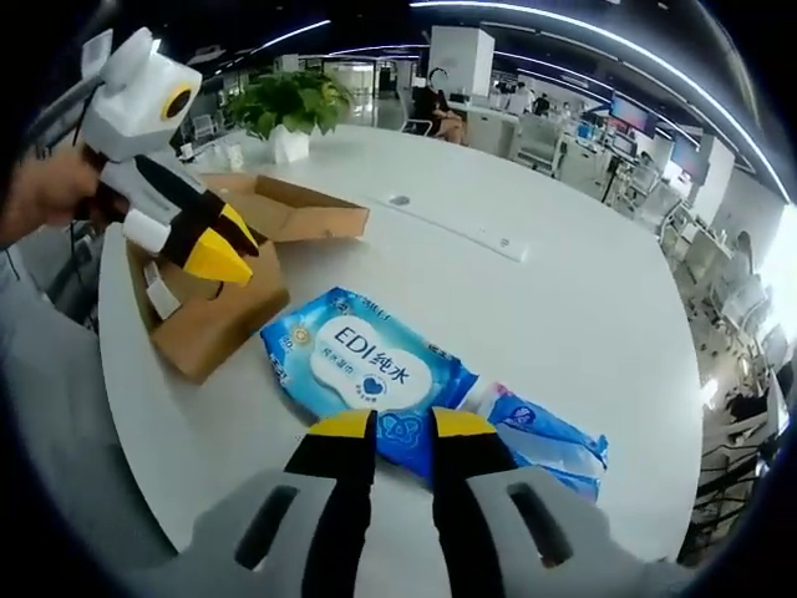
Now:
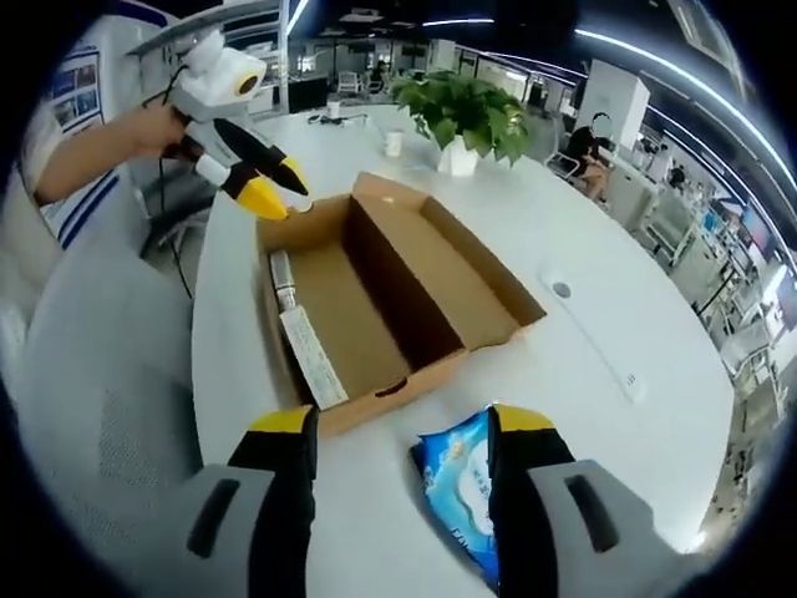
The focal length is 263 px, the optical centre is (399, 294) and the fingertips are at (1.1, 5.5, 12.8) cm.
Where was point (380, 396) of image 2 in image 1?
[210, 300]
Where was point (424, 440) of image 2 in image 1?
[262, 334]
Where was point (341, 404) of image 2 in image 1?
[177, 310]
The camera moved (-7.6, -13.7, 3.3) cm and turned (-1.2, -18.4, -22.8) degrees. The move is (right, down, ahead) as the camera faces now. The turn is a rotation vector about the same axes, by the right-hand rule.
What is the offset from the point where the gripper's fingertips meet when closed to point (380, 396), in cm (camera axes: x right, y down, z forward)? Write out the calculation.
Same point in image 1: (210, 300)
Lens distortion: too large to triangulate
Depth ≈ 20.3 cm
Right of the camera ≈ -1.5 cm
Down from the camera ≈ 8.3 cm
From the fingertips = (right, down, depth) - fingertips = (-1.5, 8.3, 20.3) - (1.1, 5.5, 12.8) = (-2.6, 2.8, 7.5) cm
Is that point where the fingertips would close? no
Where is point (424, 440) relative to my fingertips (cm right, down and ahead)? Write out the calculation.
Same point in image 1: (262, 334)
Lens distortion: too large to triangulate
Depth ≈ 21.1 cm
Right of the camera ≈ 2.2 cm
Down from the camera ≈ 13.2 cm
From the fingertips = (right, down, depth) - fingertips = (2.2, 13.2, 21.1) - (1.1, 5.5, 12.8) = (1.1, 7.7, 8.3) cm
Is that point where the fingertips would close? no
